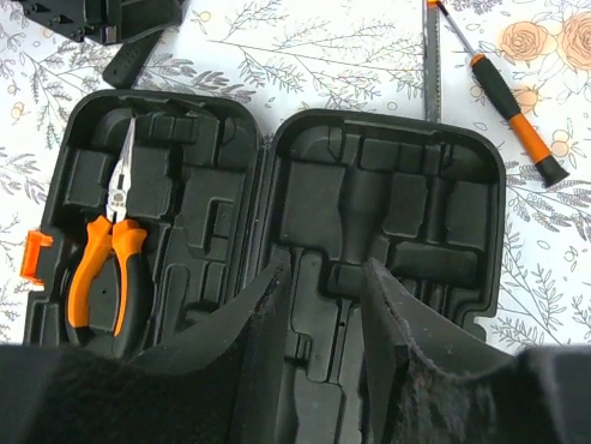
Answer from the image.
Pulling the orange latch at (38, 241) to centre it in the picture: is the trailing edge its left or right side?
left
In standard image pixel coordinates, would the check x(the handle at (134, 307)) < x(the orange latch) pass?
no
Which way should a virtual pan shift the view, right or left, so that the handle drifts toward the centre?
left
